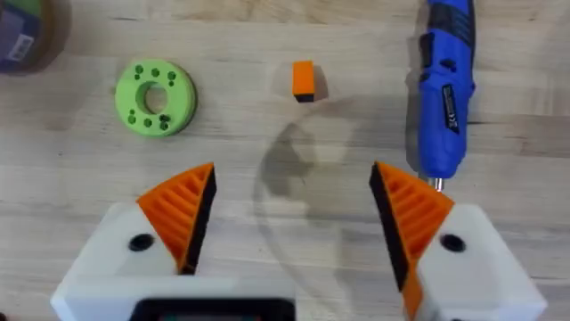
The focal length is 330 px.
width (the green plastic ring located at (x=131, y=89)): 92 mm.
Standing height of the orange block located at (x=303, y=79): 89 mm.
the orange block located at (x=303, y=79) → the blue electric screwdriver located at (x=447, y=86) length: 146 mm.
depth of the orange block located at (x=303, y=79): 305 mm.
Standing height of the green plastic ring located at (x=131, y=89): 22 mm.
